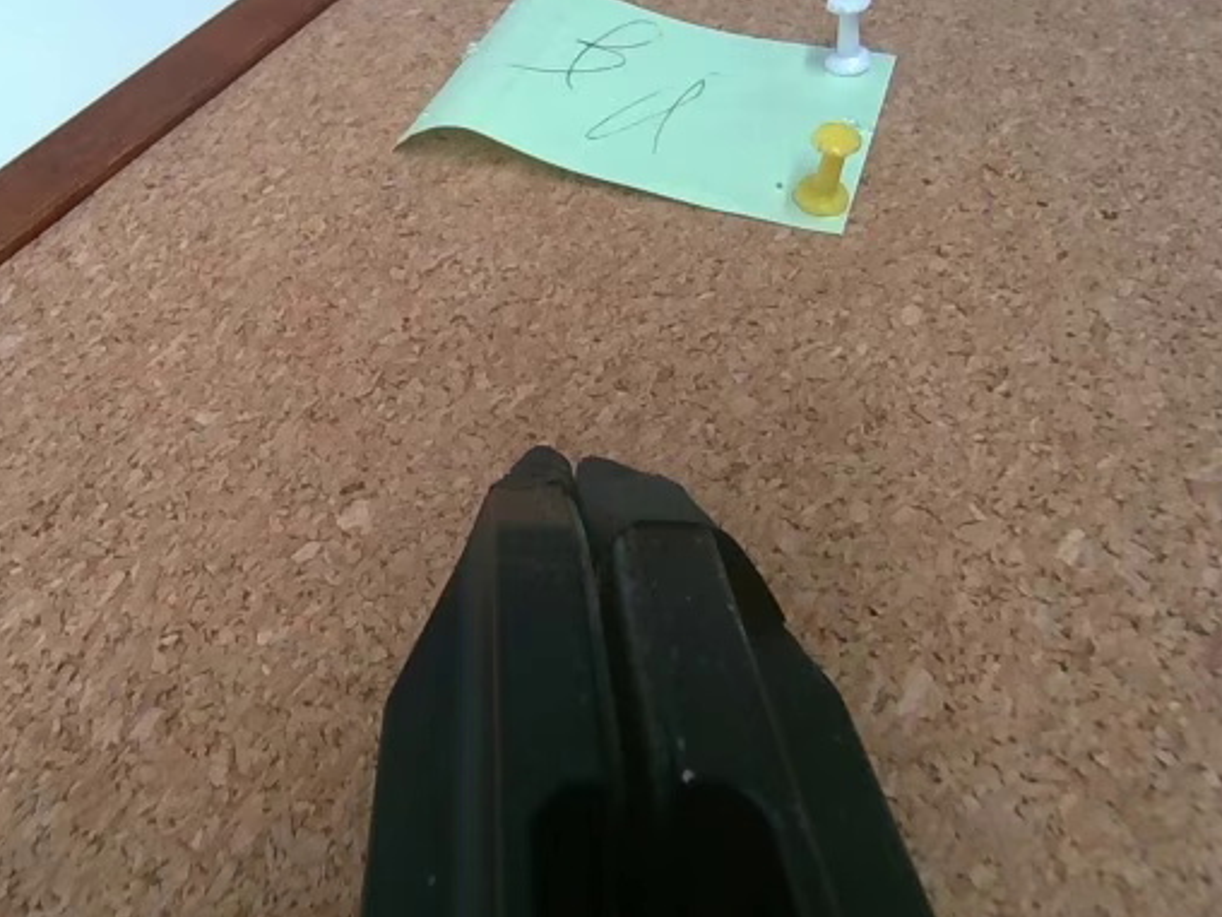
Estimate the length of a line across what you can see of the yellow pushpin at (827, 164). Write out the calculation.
Actual size ≈ 1.3 cm
Edge pixels: (817, 216), (836, 124)
Size in the image = √((836 − 817)² + (216 − 124)²) = 94 px
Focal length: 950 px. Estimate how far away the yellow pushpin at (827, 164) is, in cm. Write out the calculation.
Depth = focal length × actual size ÷ size in the image = 950 × 1.3 ÷ 94 = 13.1 cm
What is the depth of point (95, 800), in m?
0.090
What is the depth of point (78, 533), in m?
0.111
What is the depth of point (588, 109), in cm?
15.6
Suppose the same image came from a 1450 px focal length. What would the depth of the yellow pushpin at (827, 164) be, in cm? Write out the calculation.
Depth = focal length × actual size ÷ size in the image = 1450 × 1.3 ÷ 94 = 20.1 cm
